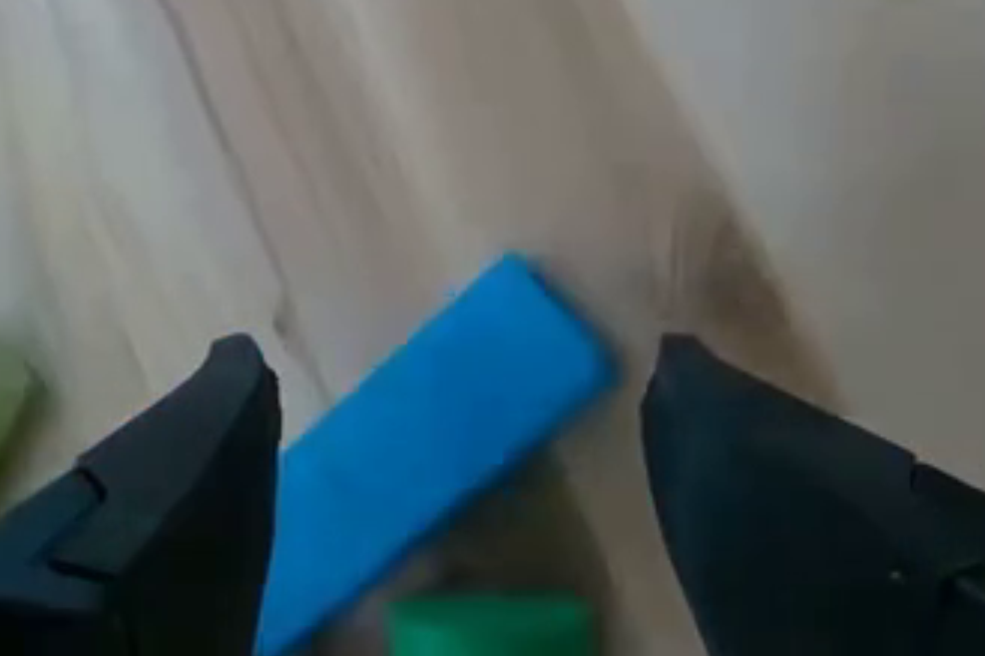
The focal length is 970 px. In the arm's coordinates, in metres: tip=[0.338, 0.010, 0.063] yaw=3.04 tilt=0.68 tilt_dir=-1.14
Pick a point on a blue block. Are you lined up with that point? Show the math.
Blue block: at (426, 441)
Where the gripper would land if it went straight down: (538, 404)
Error right in the image ≈ -0.018 m
Error up in the image ≈ -0.005 m
Image right, in the arm's axes = (cos(yaw), sin(yaw)) = (cos(3.04), sin(3.04)) = (-0.995, 0.101)
Image up, in the arm's axes = (-sin(yaw), cos(yaw)) = (-0.101, -0.995)
Move = error right × image right + error up × image up = -0.018 × (-0.995, 0.101) + (-0.005) × (-0.101, -0.995) = (0.018, 0.003) m
Goal = tip + move = (0.338, 0.010) + (0.018, 0.003) = (0.356, 0.013) m
Length of the move = √(0.018² + 0.003²) = 0.018 m
Lined up (within 0.02 m)? 0.018 < 0.02, so yes
